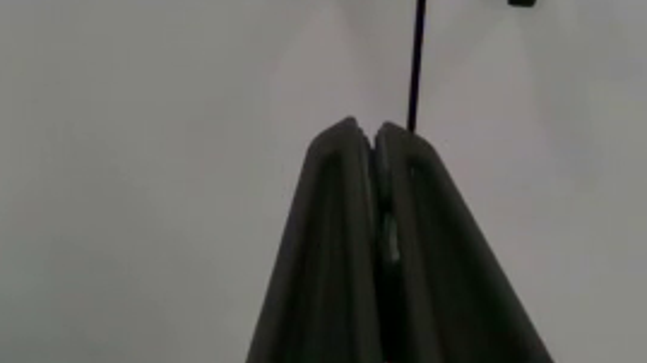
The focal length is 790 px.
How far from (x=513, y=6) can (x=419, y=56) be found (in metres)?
0.05

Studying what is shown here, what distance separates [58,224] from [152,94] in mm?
129

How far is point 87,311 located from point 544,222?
1.002 feet

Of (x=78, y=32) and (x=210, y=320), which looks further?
(x=210, y=320)

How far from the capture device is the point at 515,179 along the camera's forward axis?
0.37 metres

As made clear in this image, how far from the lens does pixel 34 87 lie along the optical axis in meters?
0.40

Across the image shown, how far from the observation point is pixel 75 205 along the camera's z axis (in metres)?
0.45

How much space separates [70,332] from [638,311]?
0.37 m

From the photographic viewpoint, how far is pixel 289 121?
0.38m

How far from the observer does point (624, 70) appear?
1.062ft

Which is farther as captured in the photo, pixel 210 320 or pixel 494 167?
pixel 210 320

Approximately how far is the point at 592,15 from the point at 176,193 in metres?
0.23

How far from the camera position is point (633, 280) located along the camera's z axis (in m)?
0.40

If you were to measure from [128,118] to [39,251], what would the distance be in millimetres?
140

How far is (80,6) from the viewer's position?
36.2 cm

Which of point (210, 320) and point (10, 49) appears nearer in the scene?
point (10, 49)

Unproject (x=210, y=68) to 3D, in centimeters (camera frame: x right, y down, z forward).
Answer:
(-5.3, -5.3, 36.9)

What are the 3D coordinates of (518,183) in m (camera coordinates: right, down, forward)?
(0.094, 0.002, 0.373)

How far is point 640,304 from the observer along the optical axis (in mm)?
407

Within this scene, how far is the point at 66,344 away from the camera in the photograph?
0.55m

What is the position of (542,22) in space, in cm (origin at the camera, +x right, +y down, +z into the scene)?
(9.0, -6.5, 31.8)
